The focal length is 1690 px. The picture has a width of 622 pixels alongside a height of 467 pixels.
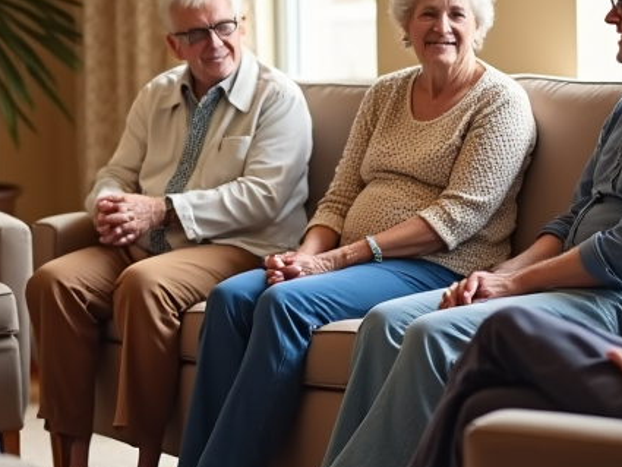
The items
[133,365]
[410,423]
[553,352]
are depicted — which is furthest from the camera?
[133,365]

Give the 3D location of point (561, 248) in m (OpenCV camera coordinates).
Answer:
(0.51, 0.03, 3.53)

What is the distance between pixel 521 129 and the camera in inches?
146

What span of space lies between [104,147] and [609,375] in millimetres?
3736

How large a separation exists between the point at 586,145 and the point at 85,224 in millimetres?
1319

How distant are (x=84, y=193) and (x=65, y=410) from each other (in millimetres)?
2314

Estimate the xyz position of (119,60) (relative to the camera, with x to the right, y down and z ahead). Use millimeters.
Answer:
(-659, -595, 5787)

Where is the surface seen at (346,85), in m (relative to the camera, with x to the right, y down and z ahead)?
(0.09, -0.37, 4.25)

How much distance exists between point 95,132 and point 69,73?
2.10ft

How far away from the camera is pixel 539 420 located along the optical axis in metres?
2.18

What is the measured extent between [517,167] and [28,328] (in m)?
1.32

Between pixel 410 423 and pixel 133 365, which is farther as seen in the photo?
pixel 133 365

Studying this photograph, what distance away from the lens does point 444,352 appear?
3192mm

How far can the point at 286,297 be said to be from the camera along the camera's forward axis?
352cm

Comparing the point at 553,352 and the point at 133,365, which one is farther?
the point at 133,365

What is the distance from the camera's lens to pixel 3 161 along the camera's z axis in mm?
6379

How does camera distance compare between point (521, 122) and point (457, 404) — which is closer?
point (457, 404)

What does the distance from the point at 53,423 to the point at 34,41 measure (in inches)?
107

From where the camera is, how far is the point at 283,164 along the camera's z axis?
4083mm

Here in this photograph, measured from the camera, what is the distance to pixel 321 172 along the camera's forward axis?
13.8 ft

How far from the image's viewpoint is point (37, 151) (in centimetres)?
646

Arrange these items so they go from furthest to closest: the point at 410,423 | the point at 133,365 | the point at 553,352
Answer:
the point at 133,365 > the point at 410,423 > the point at 553,352

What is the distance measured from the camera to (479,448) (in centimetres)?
220
